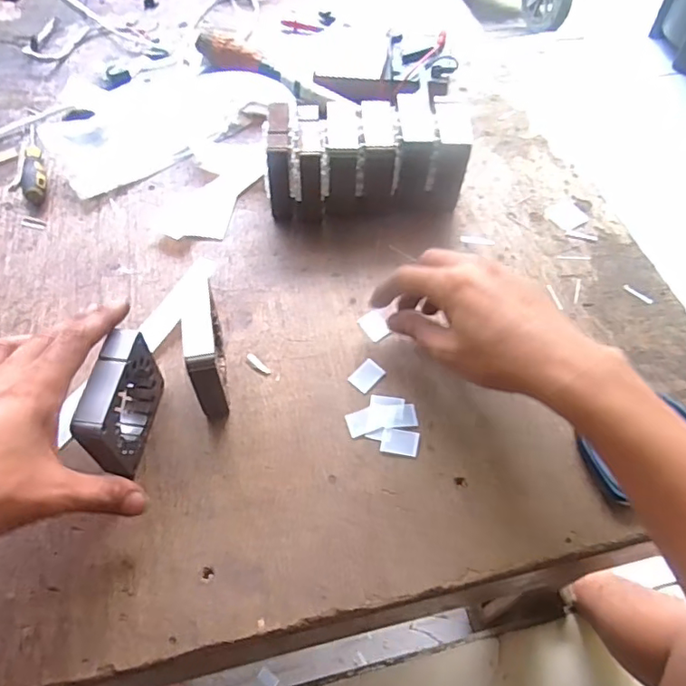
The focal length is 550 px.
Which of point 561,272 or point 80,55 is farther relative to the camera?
point 80,55

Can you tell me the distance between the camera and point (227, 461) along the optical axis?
0.382 m

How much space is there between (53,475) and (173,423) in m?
0.119

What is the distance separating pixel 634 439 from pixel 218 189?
41.8 centimetres

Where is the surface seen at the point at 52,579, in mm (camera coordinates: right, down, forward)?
(-180, 147, 338)

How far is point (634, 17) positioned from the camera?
2.108 meters

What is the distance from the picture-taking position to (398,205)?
50.9 cm

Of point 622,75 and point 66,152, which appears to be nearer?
point 66,152

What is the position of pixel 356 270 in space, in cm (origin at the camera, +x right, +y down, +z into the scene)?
(1.2, -6.5, 48.3)

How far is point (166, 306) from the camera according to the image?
441 millimetres

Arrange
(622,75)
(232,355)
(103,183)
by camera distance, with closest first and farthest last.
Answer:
(232,355)
(103,183)
(622,75)

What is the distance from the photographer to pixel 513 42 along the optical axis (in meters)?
2.297

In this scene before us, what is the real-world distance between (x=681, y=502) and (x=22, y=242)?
1.752 feet

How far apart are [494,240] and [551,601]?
548 mm

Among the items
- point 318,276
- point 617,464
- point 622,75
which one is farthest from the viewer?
point 622,75

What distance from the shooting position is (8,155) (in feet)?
1.803

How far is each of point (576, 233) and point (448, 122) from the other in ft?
0.527

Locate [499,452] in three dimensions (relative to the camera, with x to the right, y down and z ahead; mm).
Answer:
(111, 78, 388)

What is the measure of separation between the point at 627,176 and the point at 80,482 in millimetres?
2532

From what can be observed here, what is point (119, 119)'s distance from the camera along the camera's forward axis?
0.570 metres

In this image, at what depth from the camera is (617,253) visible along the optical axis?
19.59 inches

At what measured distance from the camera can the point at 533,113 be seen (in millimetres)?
2342
